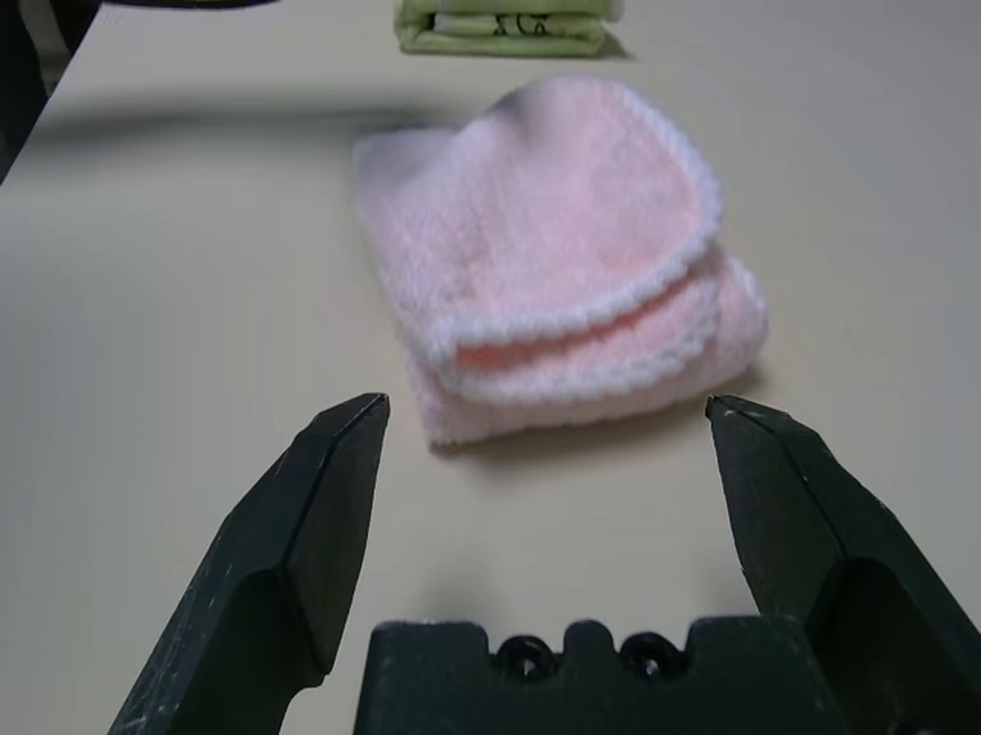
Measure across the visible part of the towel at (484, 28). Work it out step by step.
Physical span ≈ 15.8 cm
Endpoints: (396, 28), (603, 28)
Apparent span = 603 − 396 = 207 px
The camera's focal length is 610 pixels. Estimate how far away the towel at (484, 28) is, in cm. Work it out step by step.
Depth = focal length × physical span ÷ apparent span = 610 × 15.8 ÷ 207 = 46.6 cm
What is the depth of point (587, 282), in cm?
20.3
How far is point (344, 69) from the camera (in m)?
0.42
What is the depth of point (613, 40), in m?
0.51
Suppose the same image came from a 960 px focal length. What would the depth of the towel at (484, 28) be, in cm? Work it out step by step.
Depth = focal length × physical span ÷ apparent span = 960 × 15.8 ÷ 207 = 73.3 cm
